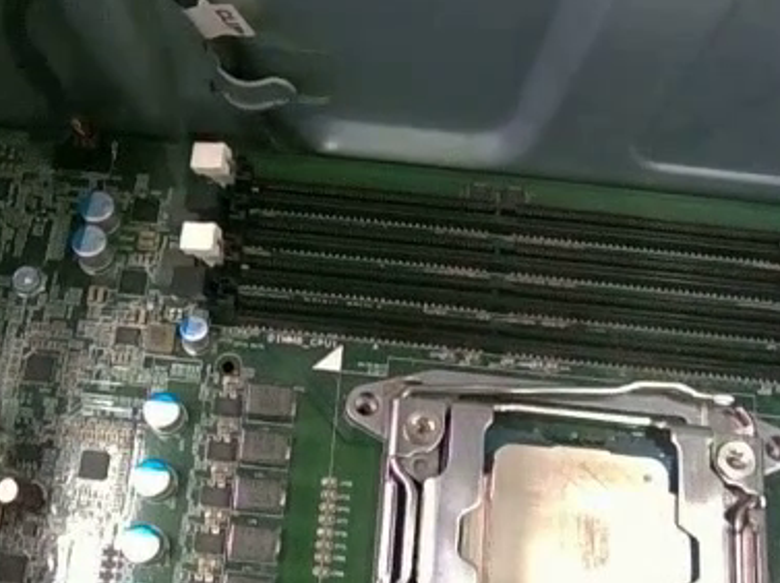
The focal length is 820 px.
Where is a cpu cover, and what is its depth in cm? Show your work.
Location: (570, 557)
Endpoints: (478, 542), (692, 567)
Size in pixels = sqrt((692 - 478)^2 + (567 - 542)^2) = 215 px
Actual size ≈ 4.6 cm
Distance from the camera = focal length * actual size / size in pixels = 820 * 4.6 / 215 = 17.5 cm
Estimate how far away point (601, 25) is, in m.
0.15
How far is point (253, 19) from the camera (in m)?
0.17
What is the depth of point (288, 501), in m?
0.18
